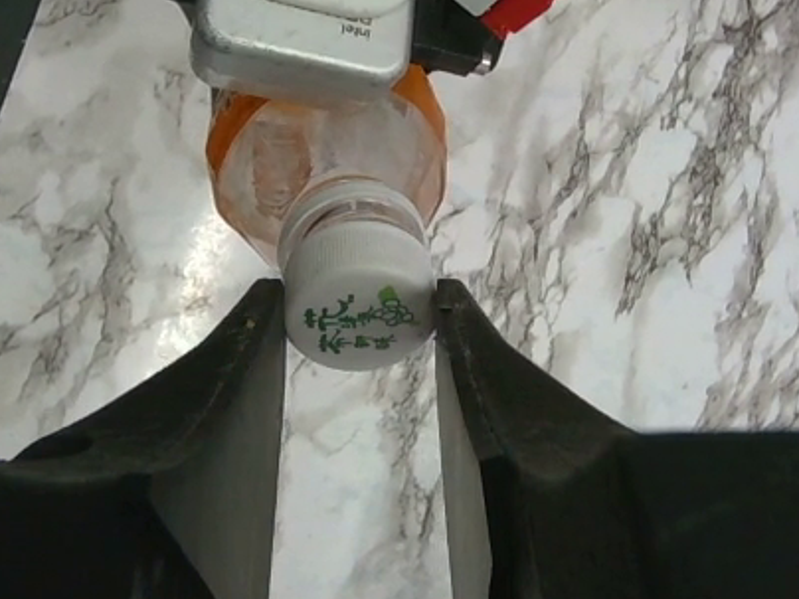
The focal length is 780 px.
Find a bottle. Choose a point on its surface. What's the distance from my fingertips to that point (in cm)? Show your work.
Where the fingertips would meet: at (363, 296), depth ≈ 14.9 cm
Bottle: at (331, 190), depth ≈ 15.7 cm
Ahead = object depth - fingertip depth = 15.7 - 14.9 = 0.8 cm
Right of the fingertips ≈ -0.7 cm
Down from the fingertips ≈ -2.0 cm
Distance = √(ahead² + right² + down²) = √(0.8² + (-0.7)² + (-2.0)²) = 2.3 cm
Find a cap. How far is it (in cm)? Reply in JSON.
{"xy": [360, 273], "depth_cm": 13.7}
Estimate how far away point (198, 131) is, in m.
0.402
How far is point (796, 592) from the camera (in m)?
0.030
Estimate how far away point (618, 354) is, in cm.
50.8
